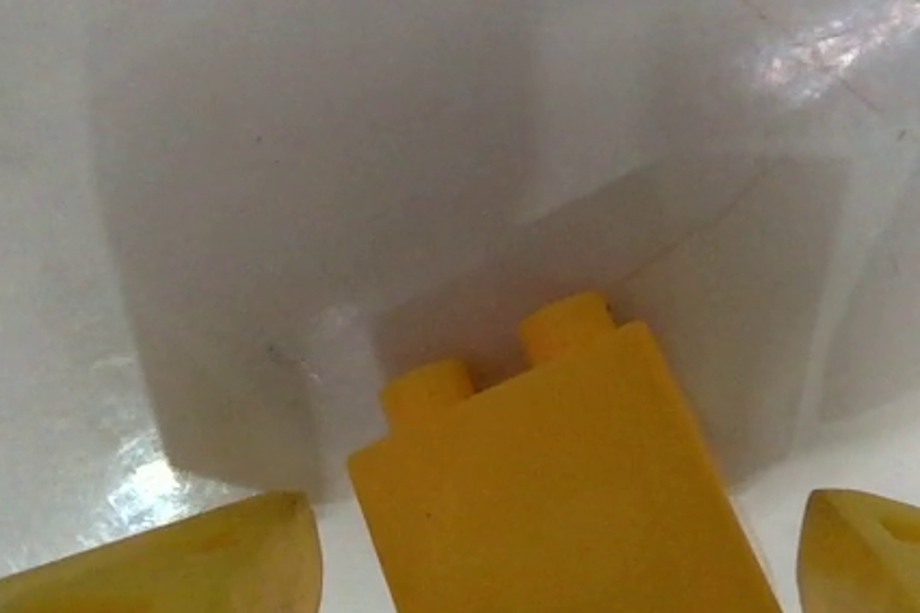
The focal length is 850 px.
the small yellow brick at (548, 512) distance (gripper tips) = 2.1 cm
